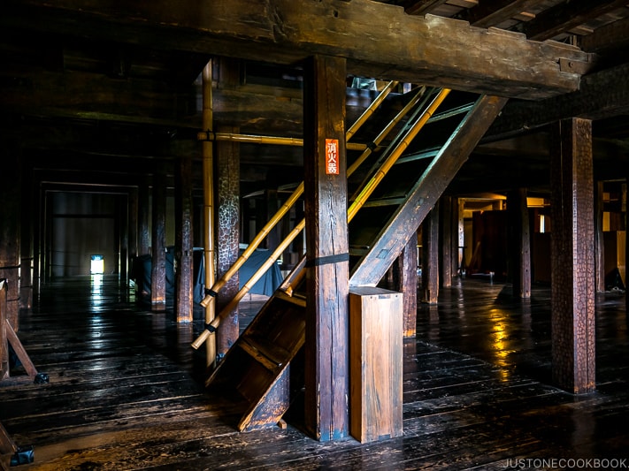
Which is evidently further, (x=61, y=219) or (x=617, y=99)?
(x=61, y=219)

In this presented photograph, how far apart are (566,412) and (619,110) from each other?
235 cm

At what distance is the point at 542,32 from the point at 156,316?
21.6 feet

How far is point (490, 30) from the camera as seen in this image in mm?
3400

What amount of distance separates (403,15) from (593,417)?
10.1ft

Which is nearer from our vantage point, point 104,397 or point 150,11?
point 150,11

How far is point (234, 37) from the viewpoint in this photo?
2650 millimetres

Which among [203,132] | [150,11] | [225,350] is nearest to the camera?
[150,11]

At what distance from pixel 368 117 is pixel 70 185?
1059cm

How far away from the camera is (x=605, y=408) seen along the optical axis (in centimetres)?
367

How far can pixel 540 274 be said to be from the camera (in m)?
12.8

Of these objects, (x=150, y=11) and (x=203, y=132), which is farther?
(x=203, y=132)

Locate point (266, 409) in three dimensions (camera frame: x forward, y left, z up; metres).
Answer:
(3.27, 0.32, -1.18)

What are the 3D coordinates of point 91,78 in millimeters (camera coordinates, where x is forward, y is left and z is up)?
(4511, 2099, 1481)

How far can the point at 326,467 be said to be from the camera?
269cm

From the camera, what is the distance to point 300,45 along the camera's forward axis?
284 cm

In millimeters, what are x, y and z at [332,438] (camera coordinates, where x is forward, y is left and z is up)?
(3081, -112, -1294)

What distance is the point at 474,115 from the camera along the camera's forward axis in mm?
4041

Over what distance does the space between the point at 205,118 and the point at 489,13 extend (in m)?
2.44

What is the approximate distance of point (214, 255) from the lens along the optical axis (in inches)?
208

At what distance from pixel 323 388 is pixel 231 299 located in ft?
6.91

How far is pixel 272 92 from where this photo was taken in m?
5.16

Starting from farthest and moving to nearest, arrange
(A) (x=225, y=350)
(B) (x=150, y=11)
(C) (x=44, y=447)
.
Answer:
(A) (x=225, y=350), (C) (x=44, y=447), (B) (x=150, y=11)
